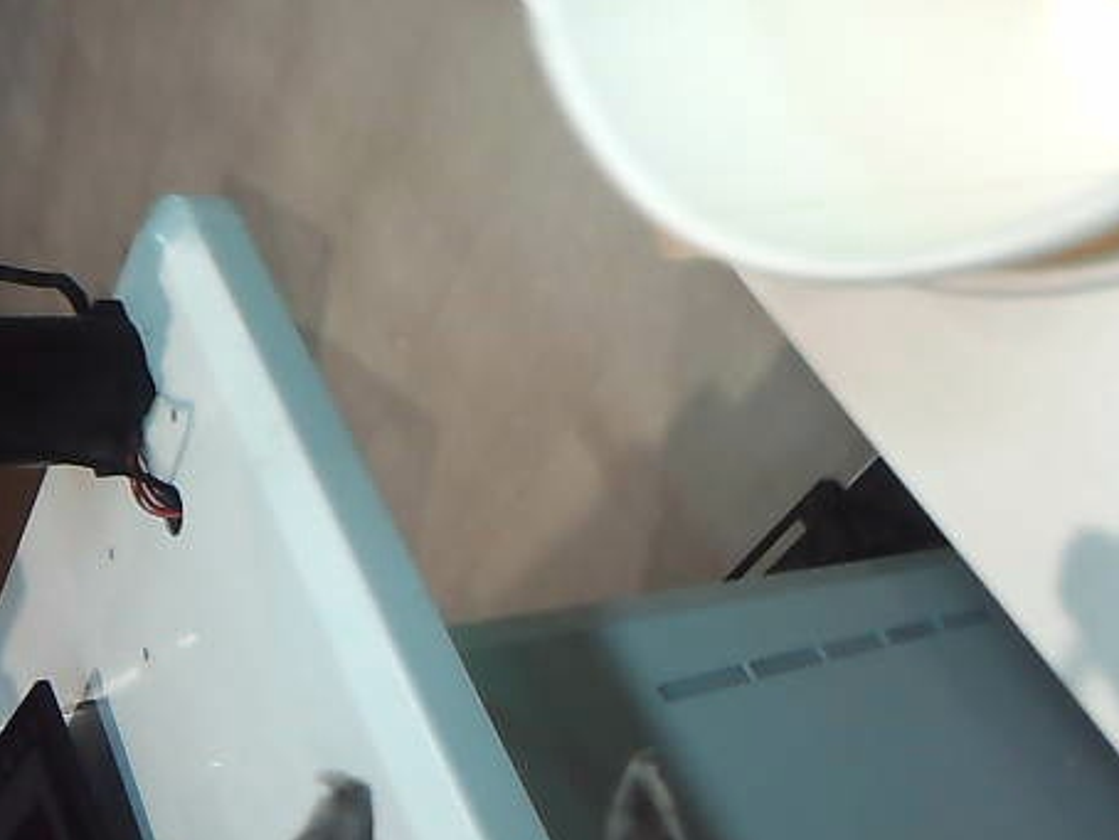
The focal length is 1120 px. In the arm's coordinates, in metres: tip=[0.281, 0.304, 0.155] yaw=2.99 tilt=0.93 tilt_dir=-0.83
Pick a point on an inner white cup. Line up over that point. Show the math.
Inner white cup: pixel (1085, 20)
Spot straight below the gripper: (1101, 585)
Gap right in the picture ≈ -0.003 m
Gap up in the picture ≈ 0.089 m
Picture right, in the arm's axes = (cos(yaw), sin(yaw)) = (cos(2.99), sin(2.99)) = (-0.989, 0.151)
Picture up, in the arm's axes = (-sin(yaw), cos(yaw)) = (-0.151, -0.989)
Move = gap right · picture right + gap up · picture up = -0.003 · (-0.989, 0.151) + 0.089 · (-0.151, -0.989) = (-0.010, -0.088) m
Goal = tip + move = (0.281, 0.304) + (-0.010, -0.088) = (0.271, 0.216) m
Length of the move = √((-0.010)² + (-0.088)²) = 0.089 m
Lined up before the move (within 0.02 m)? 0.089 ≥ 0.02, so no
